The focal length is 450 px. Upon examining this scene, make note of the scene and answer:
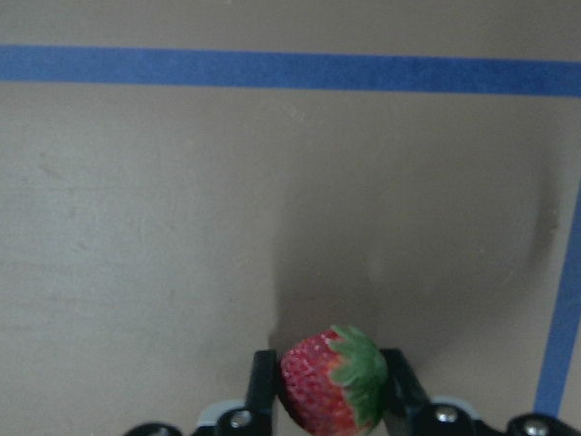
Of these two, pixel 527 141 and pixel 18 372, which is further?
pixel 18 372

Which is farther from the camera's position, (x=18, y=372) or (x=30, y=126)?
(x=18, y=372)

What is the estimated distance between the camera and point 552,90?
13.4 centimetres

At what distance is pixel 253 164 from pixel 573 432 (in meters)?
0.107

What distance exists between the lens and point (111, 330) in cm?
15.5

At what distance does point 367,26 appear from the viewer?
12.9cm

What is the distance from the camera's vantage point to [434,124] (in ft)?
0.448

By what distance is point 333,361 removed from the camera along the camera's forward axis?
0.417ft

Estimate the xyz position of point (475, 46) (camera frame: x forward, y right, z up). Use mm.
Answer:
(130, 54, 50)

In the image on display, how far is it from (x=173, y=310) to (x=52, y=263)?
0.137 ft

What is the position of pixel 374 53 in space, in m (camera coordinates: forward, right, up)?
(0.131, 0.024, 0.048)

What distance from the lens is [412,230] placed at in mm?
146

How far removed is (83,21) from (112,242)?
66 mm

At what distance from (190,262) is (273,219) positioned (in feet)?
0.101

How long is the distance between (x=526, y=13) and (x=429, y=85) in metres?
0.033

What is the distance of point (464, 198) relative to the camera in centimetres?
14.3

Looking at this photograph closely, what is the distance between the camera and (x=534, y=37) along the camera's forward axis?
130 mm

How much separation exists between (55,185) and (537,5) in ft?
0.502

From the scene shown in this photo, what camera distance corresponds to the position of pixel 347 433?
12.8 cm

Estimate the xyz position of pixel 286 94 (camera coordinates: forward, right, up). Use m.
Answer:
(0.134, -0.001, 0.037)

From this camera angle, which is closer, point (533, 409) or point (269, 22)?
point (269, 22)
